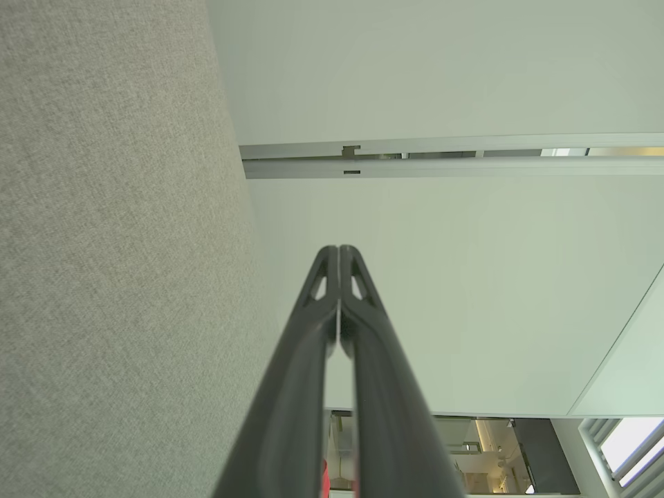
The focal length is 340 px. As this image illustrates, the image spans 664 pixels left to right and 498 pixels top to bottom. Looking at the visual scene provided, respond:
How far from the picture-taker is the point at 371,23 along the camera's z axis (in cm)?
53.9

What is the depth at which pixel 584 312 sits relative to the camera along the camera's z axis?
35.41 inches

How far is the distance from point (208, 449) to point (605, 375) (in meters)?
1.325

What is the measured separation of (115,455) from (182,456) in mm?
73

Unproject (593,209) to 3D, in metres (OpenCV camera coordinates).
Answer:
(0.576, -0.088, 0.729)

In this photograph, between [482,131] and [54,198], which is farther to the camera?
[482,131]

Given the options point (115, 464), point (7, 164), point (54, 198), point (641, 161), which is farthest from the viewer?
point (641, 161)

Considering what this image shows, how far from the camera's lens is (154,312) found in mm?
216

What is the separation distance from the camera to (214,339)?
0.967 feet

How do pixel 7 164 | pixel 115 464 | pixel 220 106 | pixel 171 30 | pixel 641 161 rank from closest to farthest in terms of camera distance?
pixel 7 164 < pixel 115 464 < pixel 171 30 < pixel 220 106 < pixel 641 161

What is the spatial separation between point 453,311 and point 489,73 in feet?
1.915

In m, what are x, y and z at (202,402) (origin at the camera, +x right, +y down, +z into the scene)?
(-0.105, 0.125, 0.274)

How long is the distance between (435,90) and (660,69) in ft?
1.309

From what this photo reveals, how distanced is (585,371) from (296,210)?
3.346ft

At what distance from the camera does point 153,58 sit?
21.3 centimetres

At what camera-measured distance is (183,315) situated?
0.247m

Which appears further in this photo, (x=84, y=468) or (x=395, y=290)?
(x=395, y=290)

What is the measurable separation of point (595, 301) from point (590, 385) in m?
0.450

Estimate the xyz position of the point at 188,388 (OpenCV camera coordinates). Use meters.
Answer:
(-0.108, 0.105, 0.254)

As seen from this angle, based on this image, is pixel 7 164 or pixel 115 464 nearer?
pixel 7 164

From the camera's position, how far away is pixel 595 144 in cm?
64.9

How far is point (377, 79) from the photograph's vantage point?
0.589 meters

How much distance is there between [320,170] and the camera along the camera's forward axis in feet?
2.295
